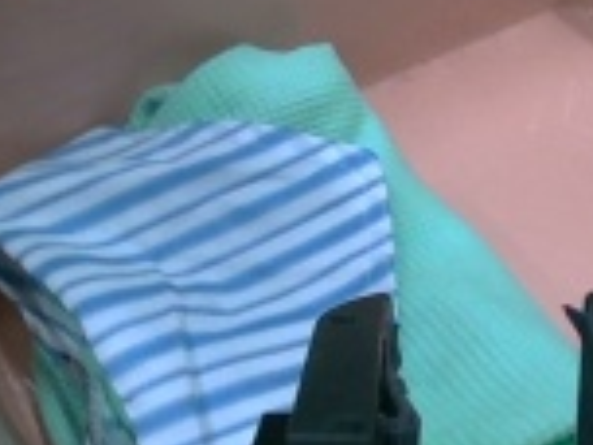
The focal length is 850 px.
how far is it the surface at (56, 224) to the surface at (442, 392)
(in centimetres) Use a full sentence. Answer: Taking depth into account, the surface at (56, 224) and the surface at (442, 392) are 10.7 cm apart.
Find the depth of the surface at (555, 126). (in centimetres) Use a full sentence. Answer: The surface at (555, 126) has a depth from the camera of 28.5 cm.
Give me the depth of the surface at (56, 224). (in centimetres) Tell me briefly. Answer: The camera depth at the surface at (56, 224) is 22.7 cm.
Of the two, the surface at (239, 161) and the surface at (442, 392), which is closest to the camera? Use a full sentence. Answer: When the surface at (239, 161) and the surface at (442, 392) are compared by distance to the camera, the closer is the surface at (442, 392).
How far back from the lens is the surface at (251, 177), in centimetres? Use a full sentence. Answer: The surface at (251, 177) has a depth from the camera of 23.0 cm.
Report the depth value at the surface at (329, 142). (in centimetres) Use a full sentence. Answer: From where the picture was taken, the surface at (329, 142) is about 23.4 cm away.
